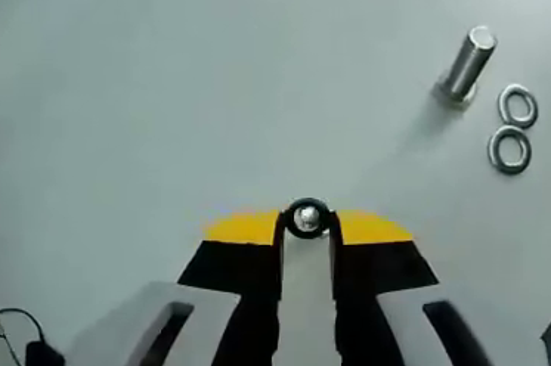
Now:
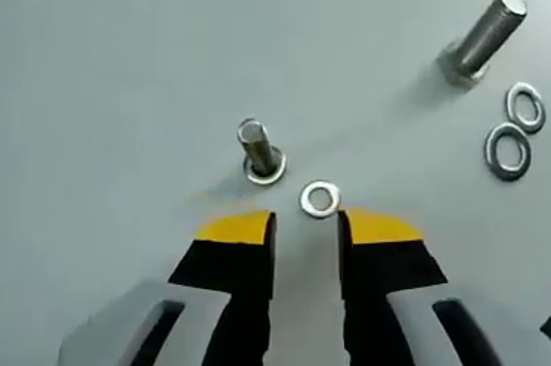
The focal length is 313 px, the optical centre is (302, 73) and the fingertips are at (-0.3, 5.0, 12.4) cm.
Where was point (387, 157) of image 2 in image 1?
[407, 185]
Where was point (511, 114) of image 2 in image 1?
[506, 117]
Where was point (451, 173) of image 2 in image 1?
[460, 183]
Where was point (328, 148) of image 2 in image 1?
[352, 191]
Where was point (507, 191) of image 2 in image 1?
[514, 184]
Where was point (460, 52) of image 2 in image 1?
[448, 83]
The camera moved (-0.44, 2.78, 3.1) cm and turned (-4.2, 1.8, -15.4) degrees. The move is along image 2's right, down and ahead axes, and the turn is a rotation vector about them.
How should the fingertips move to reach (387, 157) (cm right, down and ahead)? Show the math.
Match in image 1: (407, 185)
Lens distortion: too large to triangulate
Depth ≈ 15.5 cm
Right of the camera ≈ 4.5 cm
Down from the camera ≈ 4.4 cm
Offset = (right, down, depth) − fingertips = (4.5, 4.4, 15.5) − (-0.3, 5.0, 12.4) = (4.8, -0.6, 3.1) cm
Between the fingers? no
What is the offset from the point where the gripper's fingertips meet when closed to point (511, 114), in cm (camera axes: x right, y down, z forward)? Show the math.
Match in image 1: (506, 117)
Lens distortion: too large to triangulate
Depth ≈ 16.6 cm
Right of the camera ≈ 13.4 cm
Down from the camera ≈ 2.6 cm
Offset = (right, down, depth) − fingertips = (13.4, 2.6, 16.6) − (-0.3, 5.0, 12.4) = (13.7, -2.4, 4.2) cm
Between the fingers? no
